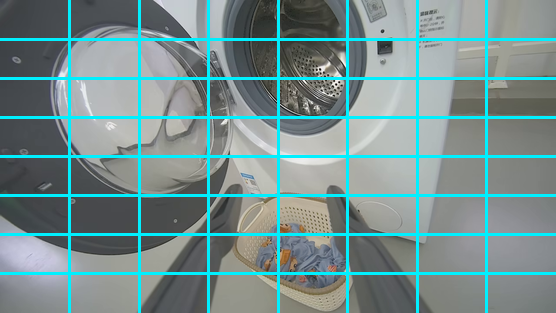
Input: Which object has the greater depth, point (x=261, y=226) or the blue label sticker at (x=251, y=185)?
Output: Of point (x=261, y=226) and the blue label sticker at (x=251, y=185), the camera is farther from the blue label sticker at (x=251, y=185).
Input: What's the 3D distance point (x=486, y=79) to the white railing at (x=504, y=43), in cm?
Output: Going straight from point (x=486, y=79) to the white railing at (x=504, y=43) covers 17.7cm.
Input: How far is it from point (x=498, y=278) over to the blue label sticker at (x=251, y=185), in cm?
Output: Taking depth into account, point (x=498, y=278) and the blue label sticker at (x=251, y=185) are 66.9cm apart.
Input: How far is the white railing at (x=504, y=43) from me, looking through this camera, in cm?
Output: From the viewpoint of this photo, the white railing at (x=504, y=43) is 77.5cm away.
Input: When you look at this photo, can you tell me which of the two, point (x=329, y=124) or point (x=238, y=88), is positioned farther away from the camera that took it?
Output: Comparing how far point (x=329, y=124) and point (x=238, y=88) are from the camera, the farther is point (x=238, y=88).
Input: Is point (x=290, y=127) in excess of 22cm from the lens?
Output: Yep.
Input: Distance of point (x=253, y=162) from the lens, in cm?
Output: The z-distance from the camera to point (x=253, y=162) is 68.3cm.
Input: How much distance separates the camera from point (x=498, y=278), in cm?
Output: Point (x=498, y=278) appears at a camera distance of 40.5cm.
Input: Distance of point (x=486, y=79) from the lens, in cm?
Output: The distance from the camera to point (x=486, y=79) comes out to 91.4cm.
